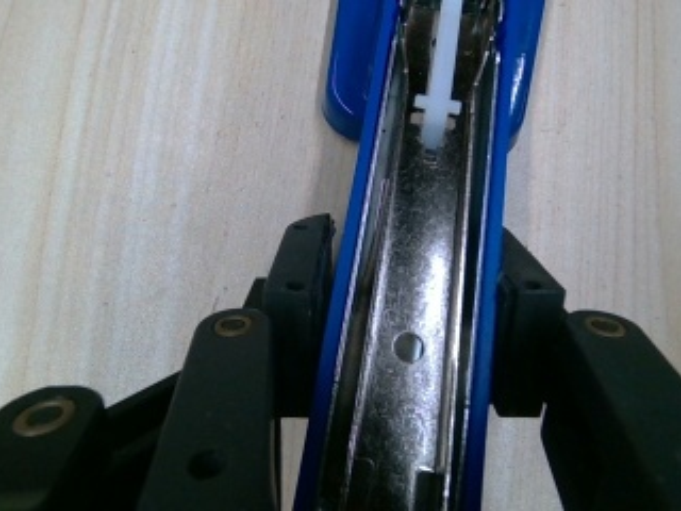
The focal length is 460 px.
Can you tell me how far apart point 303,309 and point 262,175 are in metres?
0.06

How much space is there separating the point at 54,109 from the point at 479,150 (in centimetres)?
11.0

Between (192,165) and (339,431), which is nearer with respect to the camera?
(339,431)

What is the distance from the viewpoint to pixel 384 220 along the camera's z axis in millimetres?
74

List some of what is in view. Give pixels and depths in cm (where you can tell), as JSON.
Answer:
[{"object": "stapler", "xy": [518, 73]}, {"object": "metal staple channel", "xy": [411, 352], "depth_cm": 6.7}]

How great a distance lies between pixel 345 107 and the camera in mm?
102

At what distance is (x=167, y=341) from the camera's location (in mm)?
111

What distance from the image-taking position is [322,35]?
0.12 meters

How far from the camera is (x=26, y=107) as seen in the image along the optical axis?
123 mm

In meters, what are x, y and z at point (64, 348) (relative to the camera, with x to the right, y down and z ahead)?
(-0.065, 0.022, 0.112)

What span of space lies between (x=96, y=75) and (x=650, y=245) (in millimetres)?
149

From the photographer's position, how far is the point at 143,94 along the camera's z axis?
123 millimetres

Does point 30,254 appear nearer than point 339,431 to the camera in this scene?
No

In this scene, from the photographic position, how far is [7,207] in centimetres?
11.9

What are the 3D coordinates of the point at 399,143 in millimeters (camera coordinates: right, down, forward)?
(10, -19, 78)

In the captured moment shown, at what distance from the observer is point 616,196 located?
0.373 feet

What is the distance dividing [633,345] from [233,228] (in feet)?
0.29
